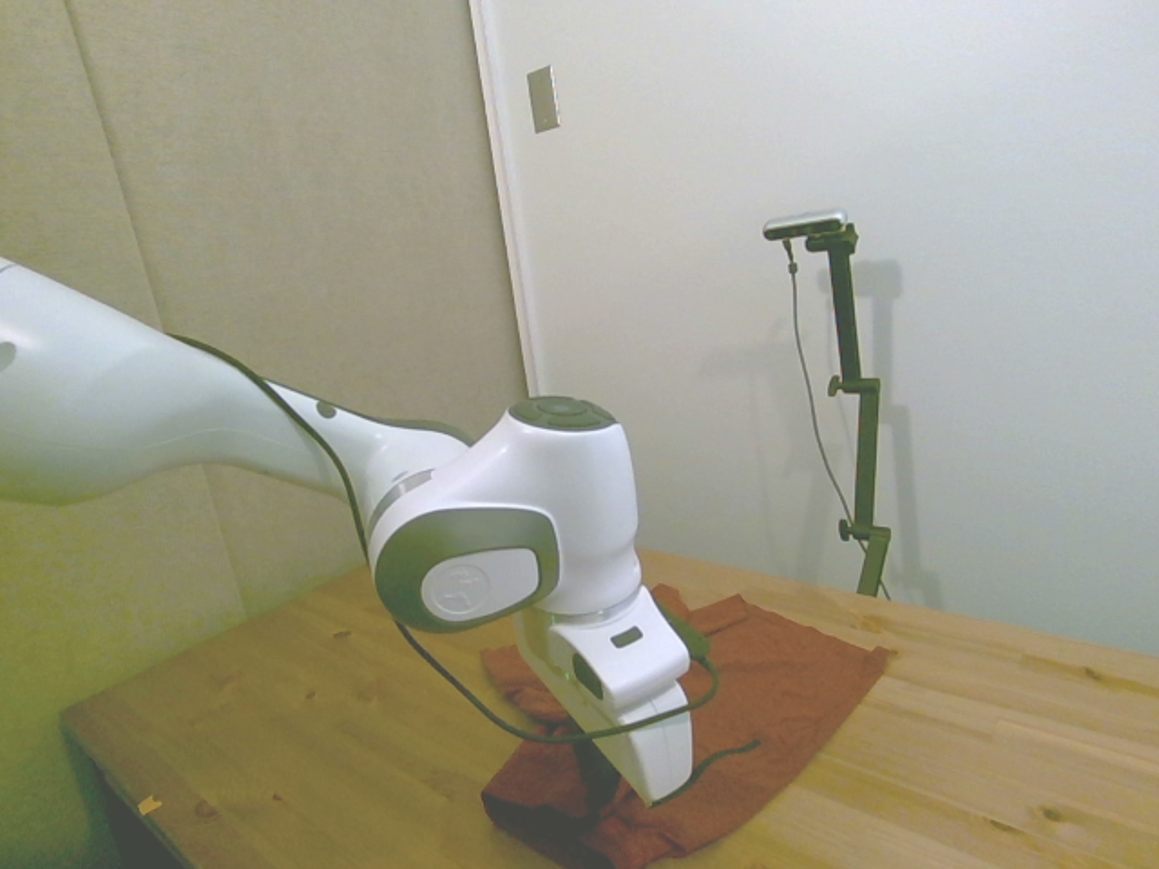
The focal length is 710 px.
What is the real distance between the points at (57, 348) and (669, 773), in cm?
41.3
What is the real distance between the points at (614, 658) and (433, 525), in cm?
14.6
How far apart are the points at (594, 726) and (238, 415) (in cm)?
32.0
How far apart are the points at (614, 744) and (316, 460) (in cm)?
28.1
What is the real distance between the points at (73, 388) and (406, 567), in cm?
18.2
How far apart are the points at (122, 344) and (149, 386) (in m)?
0.023
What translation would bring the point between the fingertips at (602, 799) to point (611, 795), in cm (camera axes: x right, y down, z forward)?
0.7, -0.7, -0.8
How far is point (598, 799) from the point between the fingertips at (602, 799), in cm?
1.9
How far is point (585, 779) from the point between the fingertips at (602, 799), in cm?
2.8
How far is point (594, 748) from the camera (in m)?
0.536
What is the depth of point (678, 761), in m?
0.460
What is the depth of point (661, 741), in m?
0.450
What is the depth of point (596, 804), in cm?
56.9
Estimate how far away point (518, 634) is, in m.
0.598
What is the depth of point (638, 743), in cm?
44.2
